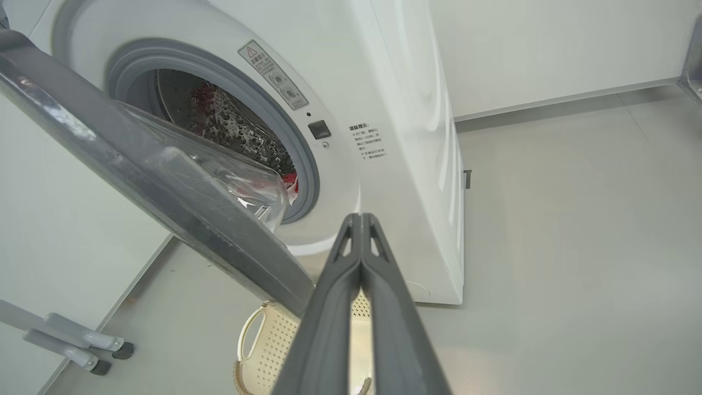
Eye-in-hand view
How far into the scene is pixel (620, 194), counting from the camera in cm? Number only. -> 54.8
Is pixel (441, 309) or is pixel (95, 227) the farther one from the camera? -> pixel (95, 227)
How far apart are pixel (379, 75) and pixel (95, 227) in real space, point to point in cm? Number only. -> 115.3
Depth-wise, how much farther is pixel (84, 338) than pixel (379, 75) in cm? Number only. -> 58.6
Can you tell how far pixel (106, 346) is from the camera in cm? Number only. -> 84.7
